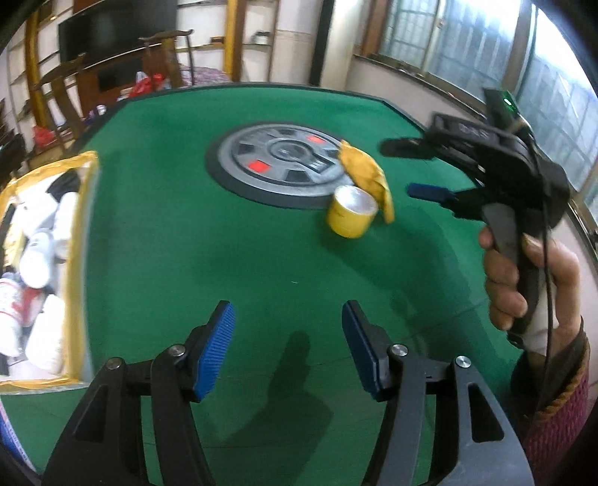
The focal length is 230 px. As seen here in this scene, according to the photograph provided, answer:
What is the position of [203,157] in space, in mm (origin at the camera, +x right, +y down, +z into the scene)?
(-106, -110, 260)

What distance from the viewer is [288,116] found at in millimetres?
368

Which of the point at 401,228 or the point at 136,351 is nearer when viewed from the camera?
the point at 136,351

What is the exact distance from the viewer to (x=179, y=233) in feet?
0.61

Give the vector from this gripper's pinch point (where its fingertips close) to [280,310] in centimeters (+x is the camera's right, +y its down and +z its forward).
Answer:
(-0.5, 1.0, 2.4)

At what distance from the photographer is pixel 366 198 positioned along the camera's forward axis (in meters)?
0.19

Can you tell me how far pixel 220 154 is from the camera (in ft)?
0.87

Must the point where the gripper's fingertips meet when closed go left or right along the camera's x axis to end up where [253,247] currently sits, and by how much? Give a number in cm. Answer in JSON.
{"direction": "left", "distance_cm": 2.8}

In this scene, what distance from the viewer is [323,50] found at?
1234mm

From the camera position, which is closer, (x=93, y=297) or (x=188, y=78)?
(x=93, y=297)

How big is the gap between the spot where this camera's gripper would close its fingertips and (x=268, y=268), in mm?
50

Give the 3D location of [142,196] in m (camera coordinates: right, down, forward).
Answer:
(-0.155, -0.053, 0.208)

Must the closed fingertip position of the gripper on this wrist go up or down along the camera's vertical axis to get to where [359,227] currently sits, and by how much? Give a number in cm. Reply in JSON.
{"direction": "up", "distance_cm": 5.0}

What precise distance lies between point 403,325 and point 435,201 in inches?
5.93

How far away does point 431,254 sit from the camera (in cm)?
20.4

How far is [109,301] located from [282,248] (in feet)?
0.49

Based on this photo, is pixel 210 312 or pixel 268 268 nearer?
pixel 210 312

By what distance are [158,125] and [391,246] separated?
0.41 meters

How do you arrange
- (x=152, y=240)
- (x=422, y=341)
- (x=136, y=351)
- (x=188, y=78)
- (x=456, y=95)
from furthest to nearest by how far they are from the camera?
(x=188, y=78) → (x=456, y=95) → (x=152, y=240) → (x=422, y=341) → (x=136, y=351)

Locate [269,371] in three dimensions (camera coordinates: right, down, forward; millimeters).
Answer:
(-11, 78, 128)

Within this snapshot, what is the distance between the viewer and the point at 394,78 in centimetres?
113.2

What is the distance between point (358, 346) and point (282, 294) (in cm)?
8.5

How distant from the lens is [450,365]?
6.2 cm

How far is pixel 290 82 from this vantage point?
171.7cm

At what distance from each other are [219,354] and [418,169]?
37.7 cm

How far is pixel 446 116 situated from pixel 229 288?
211 millimetres

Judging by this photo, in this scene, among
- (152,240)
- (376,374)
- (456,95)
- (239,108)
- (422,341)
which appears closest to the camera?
(376,374)
